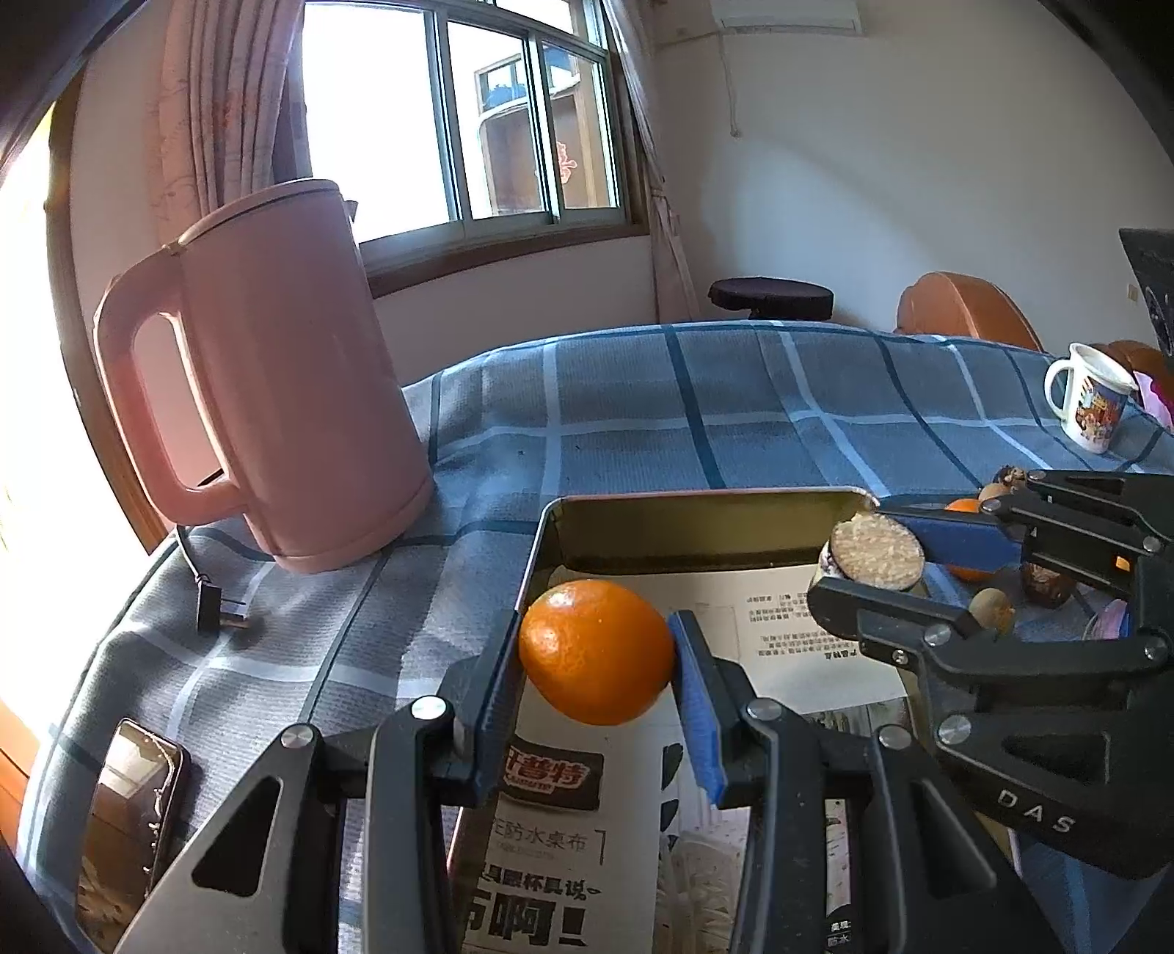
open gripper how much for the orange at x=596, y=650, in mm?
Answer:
37mm.
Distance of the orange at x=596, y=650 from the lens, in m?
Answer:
0.096m.
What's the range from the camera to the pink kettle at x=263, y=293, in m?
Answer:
0.168m.
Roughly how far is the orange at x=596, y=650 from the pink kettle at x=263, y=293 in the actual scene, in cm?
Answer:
23.4cm.
